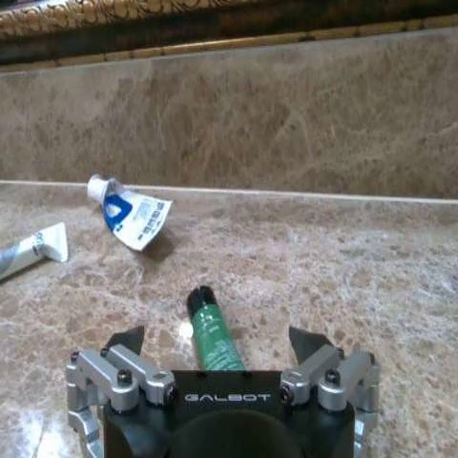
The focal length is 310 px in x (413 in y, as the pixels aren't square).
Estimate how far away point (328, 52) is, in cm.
29.4
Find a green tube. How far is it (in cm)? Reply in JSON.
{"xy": [212, 337], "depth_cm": 21.4}
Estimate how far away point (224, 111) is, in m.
0.348
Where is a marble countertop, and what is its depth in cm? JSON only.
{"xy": [388, 286], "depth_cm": 25.2}
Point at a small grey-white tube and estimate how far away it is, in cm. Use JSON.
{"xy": [6, 260], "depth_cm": 31.8}
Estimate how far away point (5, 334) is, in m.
0.274
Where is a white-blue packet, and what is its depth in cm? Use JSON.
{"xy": [132, 213], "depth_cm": 36.6}
